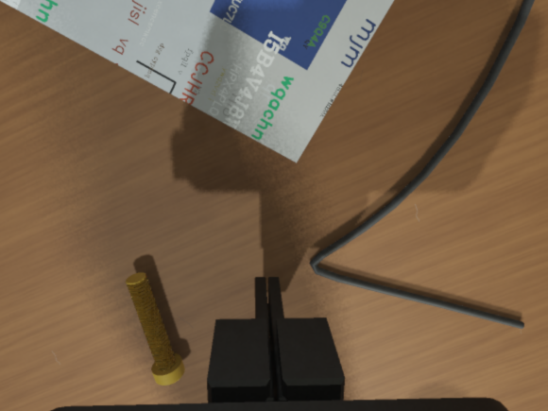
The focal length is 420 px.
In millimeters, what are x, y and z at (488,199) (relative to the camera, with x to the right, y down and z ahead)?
(79, -2, 157)

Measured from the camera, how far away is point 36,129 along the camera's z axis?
0.461ft

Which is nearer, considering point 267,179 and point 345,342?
point 267,179

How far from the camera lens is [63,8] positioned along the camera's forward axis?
0.128 meters

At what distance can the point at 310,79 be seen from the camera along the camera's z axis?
13.9cm

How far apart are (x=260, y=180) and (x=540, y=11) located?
0.345 feet

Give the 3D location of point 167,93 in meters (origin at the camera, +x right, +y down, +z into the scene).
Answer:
(-0.035, -0.037, 0.138)

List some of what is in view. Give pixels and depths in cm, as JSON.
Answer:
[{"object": "bolt", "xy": [155, 332], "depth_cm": 16.0}]

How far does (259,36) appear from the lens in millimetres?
133

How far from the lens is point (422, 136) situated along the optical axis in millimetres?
147

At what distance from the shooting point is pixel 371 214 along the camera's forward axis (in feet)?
0.515

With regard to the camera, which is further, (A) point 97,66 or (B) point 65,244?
(B) point 65,244

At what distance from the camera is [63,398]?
181 mm

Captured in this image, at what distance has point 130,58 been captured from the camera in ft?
0.439

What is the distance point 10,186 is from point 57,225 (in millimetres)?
20

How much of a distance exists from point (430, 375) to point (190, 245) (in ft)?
0.389
